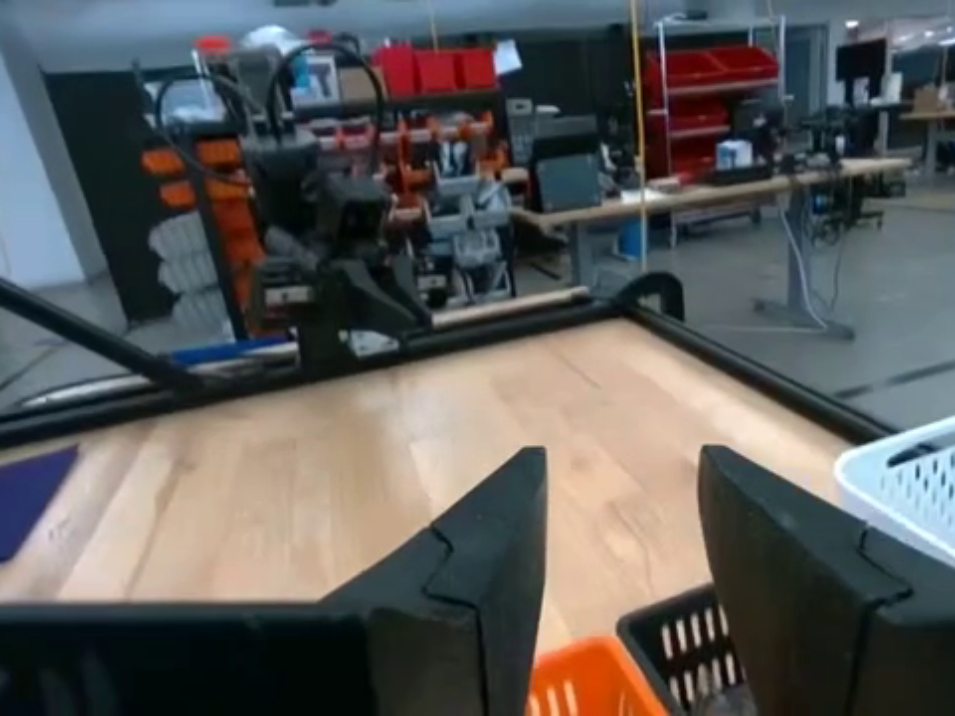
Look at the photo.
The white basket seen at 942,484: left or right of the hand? Pretty sure it's right.
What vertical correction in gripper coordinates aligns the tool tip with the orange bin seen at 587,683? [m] Move 0.141 meters down.
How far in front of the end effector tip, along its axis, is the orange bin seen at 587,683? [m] 0.086 meters more.
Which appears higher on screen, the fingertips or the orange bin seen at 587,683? In the camera image, the fingertips appear higher than the orange bin seen at 587,683.
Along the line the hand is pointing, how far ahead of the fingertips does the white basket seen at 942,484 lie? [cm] It's 18.0 centimeters.
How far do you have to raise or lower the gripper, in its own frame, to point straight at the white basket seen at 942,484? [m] Go 0.113 meters down.
